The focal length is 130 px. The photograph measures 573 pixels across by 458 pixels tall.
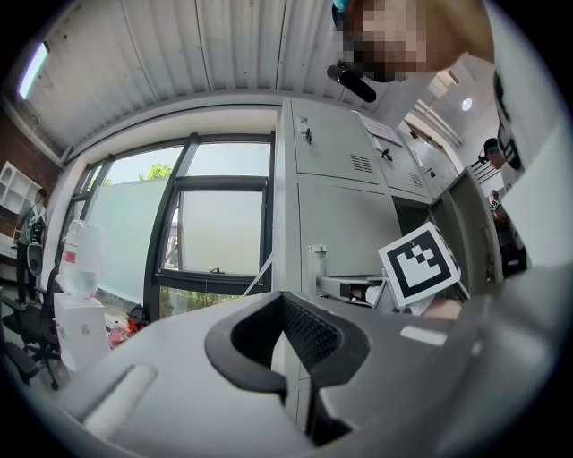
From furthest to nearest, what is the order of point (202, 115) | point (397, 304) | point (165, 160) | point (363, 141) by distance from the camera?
point (165, 160)
point (202, 115)
point (363, 141)
point (397, 304)

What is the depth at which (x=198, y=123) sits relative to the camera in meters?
1.12

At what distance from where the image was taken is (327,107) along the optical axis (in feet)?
1.49

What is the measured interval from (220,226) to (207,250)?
0.23 metres

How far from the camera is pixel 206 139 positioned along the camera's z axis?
1.29m

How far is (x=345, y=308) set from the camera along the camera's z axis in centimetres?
7.3

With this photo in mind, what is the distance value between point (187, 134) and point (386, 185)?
196.7 cm

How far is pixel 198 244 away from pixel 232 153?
1.01 meters

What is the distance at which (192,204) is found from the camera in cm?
110.8

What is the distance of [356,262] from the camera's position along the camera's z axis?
26.1 centimetres

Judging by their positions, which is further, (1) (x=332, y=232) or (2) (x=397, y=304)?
(1) (x=332, y=232)

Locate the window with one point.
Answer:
(215, 224)

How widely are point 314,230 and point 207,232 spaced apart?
1083 mm

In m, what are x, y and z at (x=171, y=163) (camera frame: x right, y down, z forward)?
(-1.277, -0.726, 1.175)

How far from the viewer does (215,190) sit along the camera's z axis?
45.24 inches

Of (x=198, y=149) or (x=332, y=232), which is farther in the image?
(x=198, y=149)

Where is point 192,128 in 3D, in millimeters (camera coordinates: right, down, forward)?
(-1045, -1132, 1156)

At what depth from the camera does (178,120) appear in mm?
1009
